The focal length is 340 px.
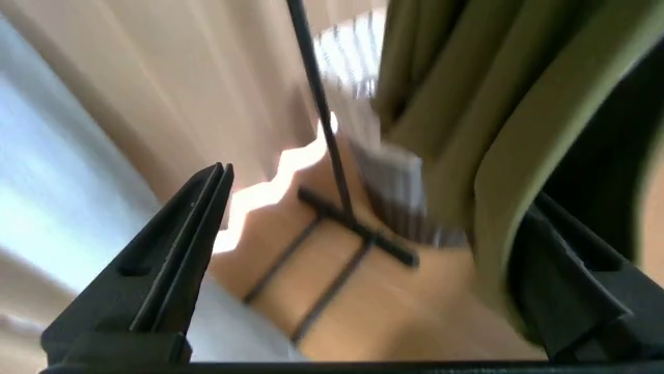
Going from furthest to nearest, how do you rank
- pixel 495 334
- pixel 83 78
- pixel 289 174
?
1. pixel 289 174
2. pixel 495 334
3. pixel 83 78

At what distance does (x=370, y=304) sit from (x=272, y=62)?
59.5cm

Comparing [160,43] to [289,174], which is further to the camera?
[289,174]

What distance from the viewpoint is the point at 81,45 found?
483 millimetres

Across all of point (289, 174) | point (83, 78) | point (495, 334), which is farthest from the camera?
point (289, 174)

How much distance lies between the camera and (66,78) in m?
0.488

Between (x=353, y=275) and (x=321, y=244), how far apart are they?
0.115 m

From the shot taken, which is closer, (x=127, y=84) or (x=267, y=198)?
(x=127, y=84)

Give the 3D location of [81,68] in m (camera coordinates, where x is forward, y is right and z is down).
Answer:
(0.496, -0.362, -0.176)

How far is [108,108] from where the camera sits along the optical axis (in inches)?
21.56

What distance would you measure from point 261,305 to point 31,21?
0.652m

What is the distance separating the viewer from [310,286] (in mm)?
809

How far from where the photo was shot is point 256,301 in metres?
0.805

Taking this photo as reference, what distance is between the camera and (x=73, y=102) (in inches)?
19.88

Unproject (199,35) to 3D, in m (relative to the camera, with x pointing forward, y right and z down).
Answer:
(0.605, -0.229, -0.272)

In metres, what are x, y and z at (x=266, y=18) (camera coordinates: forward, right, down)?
(0.686, -0.125, -0.344)

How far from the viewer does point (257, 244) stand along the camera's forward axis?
2.922 feet

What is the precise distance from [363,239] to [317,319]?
225 mm

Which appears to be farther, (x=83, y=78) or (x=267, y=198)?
(x=267, y=198)

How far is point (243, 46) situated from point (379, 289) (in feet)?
2.022

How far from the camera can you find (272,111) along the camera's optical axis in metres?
0.819

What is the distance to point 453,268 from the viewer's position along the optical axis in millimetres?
813

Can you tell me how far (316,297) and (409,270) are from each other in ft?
0.765
